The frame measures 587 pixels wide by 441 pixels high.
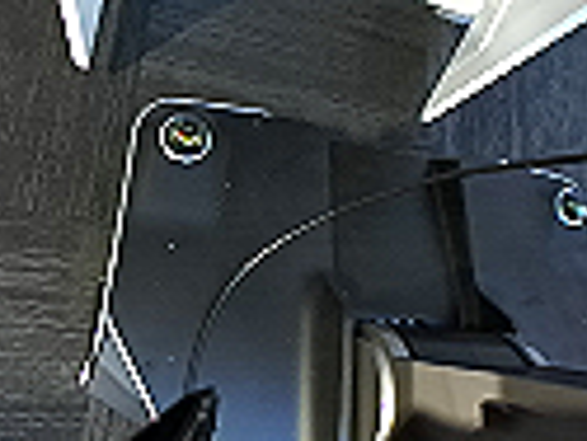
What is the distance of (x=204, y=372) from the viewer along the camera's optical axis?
1.246 ft

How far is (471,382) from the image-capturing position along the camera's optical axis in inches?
11.53

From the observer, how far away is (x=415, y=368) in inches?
13.00

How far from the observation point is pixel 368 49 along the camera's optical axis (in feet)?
2.956

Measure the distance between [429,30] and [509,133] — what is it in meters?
0.296

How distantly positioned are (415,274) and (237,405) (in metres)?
0.273

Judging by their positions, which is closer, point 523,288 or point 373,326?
point 373,326

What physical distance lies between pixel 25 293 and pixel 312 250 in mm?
442

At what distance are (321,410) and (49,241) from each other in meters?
0.482

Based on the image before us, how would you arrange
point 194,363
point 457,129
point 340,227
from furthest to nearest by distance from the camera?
point 457,129
point 340,227
point 194,363

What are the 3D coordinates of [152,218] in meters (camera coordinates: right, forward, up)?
(-0.139, 0.408, 0.002)

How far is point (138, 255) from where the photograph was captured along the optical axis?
15.45 inches

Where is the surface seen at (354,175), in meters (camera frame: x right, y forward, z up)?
(0.080, 0.563, 0.059)

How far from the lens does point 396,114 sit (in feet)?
2.926

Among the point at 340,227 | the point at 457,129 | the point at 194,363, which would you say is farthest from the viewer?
the point at 457,129

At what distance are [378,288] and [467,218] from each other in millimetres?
159

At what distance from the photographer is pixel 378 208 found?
21.80 inches

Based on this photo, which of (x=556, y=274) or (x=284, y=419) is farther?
(x=556, y=274)

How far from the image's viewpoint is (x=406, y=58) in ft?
3.050

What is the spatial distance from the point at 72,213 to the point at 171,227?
0.318m

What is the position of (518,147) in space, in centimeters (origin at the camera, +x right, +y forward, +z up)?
(51.3, 99.1, 16.6)

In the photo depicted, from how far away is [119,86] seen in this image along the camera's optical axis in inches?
27.67

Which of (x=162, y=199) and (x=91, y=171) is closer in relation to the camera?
(x=162, y=199)
